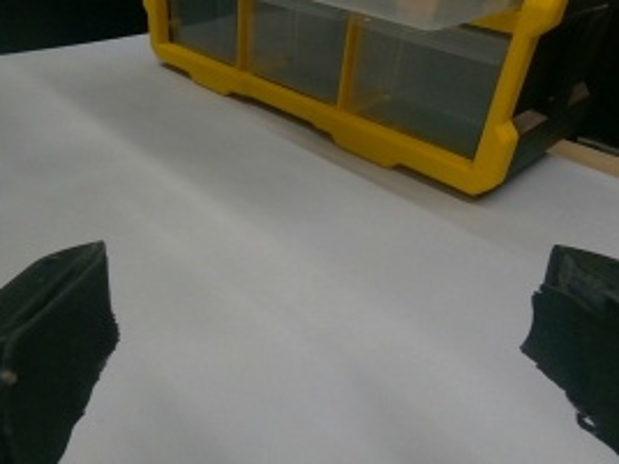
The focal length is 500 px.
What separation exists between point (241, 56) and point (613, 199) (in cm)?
32.0

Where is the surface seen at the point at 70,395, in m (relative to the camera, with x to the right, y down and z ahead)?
(-0.038, 0.026, 0.077)

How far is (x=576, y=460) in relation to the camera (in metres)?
0.195

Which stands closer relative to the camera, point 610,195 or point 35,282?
point 35,282

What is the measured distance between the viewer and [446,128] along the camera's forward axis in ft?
1.143

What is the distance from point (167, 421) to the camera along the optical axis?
0.189 metres

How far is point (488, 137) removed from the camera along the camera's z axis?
0.319 m

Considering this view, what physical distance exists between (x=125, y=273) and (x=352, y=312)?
4.67 inches

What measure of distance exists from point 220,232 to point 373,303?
10.0 cm

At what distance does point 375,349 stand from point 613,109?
1.572 meters

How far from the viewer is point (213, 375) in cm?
20.9

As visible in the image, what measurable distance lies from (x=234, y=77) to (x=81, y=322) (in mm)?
412

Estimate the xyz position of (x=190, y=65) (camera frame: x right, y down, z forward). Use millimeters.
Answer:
(-120, -166, 497)

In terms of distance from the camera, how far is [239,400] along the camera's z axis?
0.200 m

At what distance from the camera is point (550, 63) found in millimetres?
329

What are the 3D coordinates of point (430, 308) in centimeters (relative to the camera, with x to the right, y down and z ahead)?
(6.1, 3.9, 25.8)

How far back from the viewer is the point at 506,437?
0.655ft

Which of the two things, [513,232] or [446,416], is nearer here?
[446,416]

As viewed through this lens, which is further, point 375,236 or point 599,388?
point 375,236

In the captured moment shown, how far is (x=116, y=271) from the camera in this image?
25.7 centimetres

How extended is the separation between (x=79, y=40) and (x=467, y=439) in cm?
62.1

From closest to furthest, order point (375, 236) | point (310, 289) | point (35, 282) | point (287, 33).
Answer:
point (35, 282) < point (310, 289) < point (375, 236) < point (287, 33)

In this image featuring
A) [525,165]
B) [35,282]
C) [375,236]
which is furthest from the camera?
[525,165]
